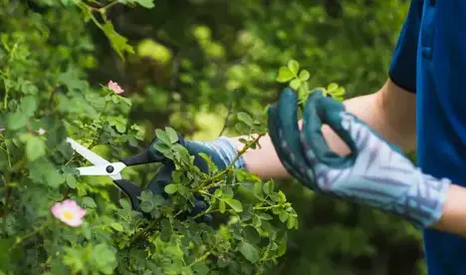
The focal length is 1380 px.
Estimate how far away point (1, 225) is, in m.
1.549
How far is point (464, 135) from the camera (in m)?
1.701
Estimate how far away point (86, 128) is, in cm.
173.4
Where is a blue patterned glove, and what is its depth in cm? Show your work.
Pixel: (356, 168)
Opposite edges: (269, 111), (440, 212)
Span in pixels = sqrt((440 - 269)^2 + (212 - 111)^2) = 199 px
Real span ≈ 22.0 cm
Distance = focal length * real span / span in pixels = 1380 * 22.0 / 199 = 152.6 cm
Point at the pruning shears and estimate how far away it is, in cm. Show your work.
Pixel: (117, 168)
Opposite edges: (67, 141), (167, 183)
Span in pixels = sqrt((167 - 67)^2 + (183 - 141)^2) = 108 px
Real span ≈ 14.0 cm
Distance = focal length * real span / span in pixels = 1380 * 14.0 / 108 = 178.9 cm
